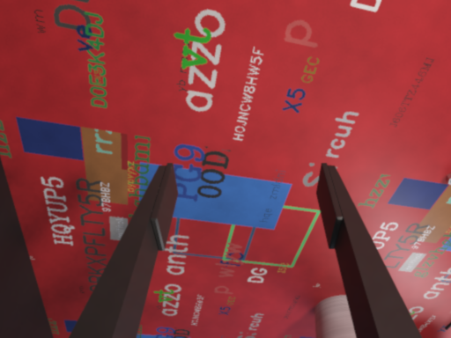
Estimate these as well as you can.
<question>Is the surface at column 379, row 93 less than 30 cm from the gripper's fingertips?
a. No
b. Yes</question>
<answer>b</answer>
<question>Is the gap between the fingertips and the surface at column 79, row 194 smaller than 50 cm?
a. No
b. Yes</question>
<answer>b</answer>
